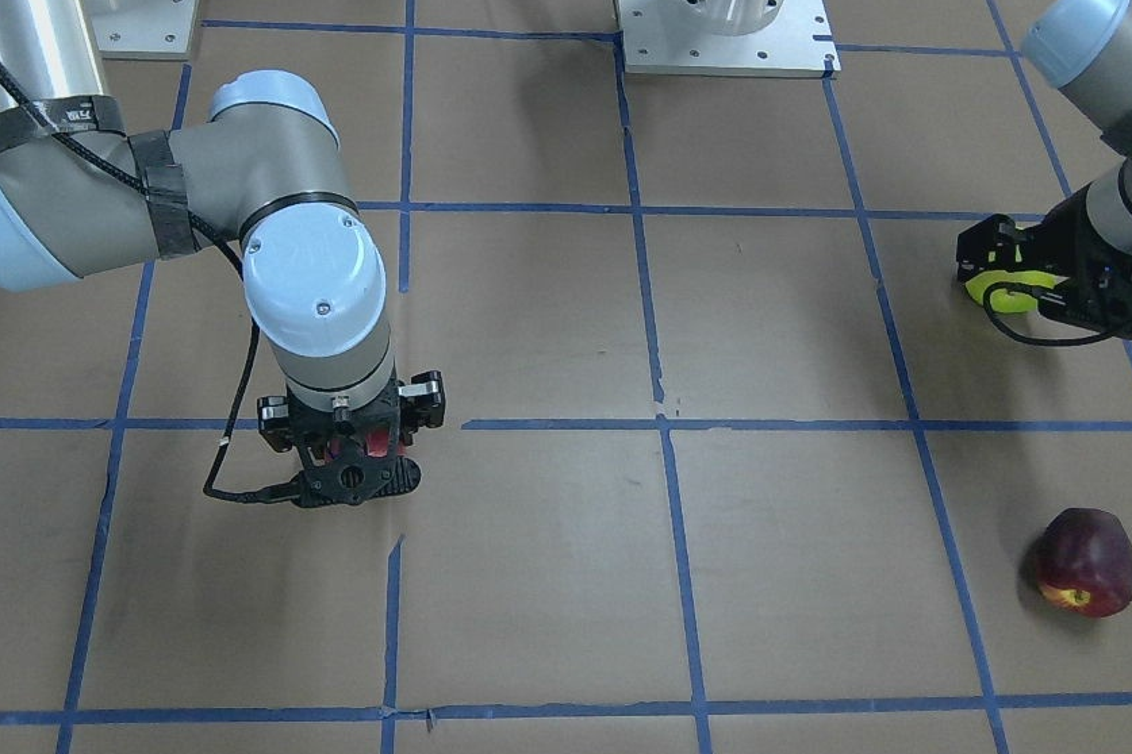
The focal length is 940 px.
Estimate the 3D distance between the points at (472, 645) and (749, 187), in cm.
54.9
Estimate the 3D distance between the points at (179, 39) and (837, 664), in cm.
90.1
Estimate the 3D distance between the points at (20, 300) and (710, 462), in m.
0.664
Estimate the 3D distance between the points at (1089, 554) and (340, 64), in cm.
84.8
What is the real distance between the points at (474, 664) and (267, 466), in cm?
24.4
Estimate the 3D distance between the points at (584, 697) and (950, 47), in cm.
85.3
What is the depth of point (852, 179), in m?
1.016
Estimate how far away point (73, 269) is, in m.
0.567
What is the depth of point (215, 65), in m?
1.047
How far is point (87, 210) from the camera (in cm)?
54.8
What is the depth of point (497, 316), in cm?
91.2
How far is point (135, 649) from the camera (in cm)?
74.7
